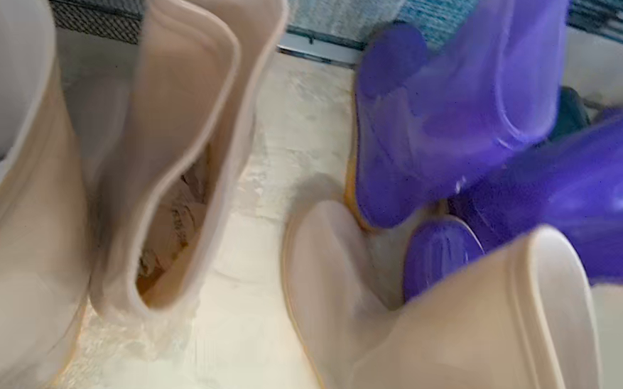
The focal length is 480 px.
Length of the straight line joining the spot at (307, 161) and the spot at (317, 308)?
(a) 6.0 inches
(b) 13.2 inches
(a)
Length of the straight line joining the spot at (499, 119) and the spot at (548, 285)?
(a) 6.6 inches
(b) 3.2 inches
(b)
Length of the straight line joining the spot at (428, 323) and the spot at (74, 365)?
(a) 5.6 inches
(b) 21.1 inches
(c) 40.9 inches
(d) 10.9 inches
(d)
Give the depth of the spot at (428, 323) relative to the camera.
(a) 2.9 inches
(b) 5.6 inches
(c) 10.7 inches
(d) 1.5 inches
(c)
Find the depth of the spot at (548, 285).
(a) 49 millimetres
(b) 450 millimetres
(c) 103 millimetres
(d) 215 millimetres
(d)
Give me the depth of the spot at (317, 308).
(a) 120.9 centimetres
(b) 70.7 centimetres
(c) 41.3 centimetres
(c)
